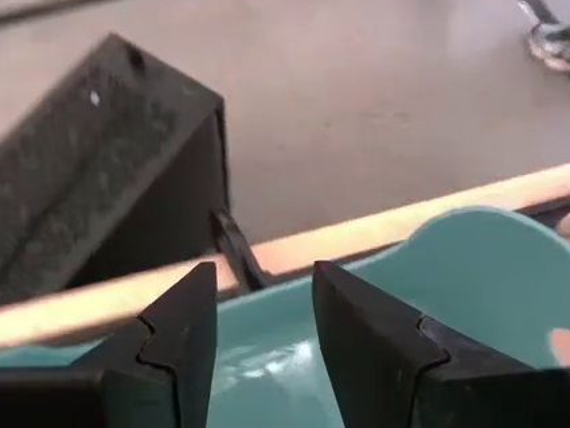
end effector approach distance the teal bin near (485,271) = 0.088m
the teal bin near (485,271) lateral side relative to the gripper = right
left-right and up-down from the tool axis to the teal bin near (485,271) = right 0.114m; down 0.045m
